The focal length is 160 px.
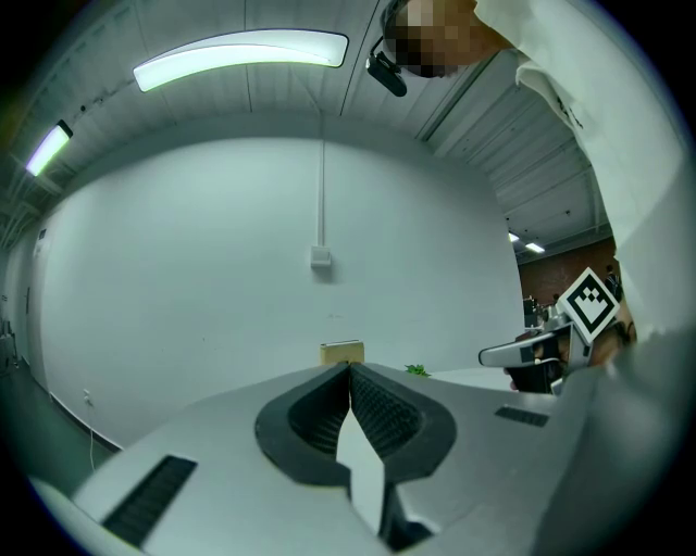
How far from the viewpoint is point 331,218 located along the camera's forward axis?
2.742 ft

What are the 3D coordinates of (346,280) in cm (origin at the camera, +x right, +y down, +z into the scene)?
(-0.8, 0.4, 79.1)

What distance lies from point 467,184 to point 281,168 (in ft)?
5.615

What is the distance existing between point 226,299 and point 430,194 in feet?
4.770

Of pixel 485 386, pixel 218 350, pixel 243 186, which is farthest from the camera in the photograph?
pixel 243 186

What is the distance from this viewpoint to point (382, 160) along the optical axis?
1041 millimetres

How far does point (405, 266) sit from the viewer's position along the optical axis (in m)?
0.892

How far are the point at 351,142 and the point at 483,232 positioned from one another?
4.416 feet

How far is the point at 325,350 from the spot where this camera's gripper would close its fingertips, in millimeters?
500

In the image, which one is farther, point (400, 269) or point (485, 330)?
point (485, 330)

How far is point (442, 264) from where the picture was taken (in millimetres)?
973

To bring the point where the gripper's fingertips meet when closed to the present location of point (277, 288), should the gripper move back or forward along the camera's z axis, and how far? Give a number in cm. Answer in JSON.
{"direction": "forward", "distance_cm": 59.6}

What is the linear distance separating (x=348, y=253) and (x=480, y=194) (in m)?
1.684

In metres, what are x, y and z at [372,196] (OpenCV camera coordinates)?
(0.151, -0.519, 0.937)

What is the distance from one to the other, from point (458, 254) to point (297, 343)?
1171mm

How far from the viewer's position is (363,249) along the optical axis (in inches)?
33.35

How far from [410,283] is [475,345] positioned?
707 mm

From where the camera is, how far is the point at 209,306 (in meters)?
0.611

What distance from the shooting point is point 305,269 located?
75.2cm

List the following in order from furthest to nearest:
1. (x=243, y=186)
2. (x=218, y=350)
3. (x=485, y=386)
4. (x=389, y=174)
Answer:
1. (x=389, y=174)
2. (x=243, y=186)
3. (x=218, y=350)
4. (x=485, y=386)

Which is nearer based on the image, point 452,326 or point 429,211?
point 452,326

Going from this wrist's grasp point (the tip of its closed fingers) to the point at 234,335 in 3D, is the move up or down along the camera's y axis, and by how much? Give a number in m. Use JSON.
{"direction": "down", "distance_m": 0.191}

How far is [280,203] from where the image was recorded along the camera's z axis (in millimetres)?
784

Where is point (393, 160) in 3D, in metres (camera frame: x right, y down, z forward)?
(0.347, -0.926, 1.072)

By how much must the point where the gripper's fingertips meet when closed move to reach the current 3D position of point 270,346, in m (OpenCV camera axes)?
(-0.348, 0.241, 0.538)

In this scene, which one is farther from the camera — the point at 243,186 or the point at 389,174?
the point at 389,174

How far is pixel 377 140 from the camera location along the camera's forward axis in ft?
3.579
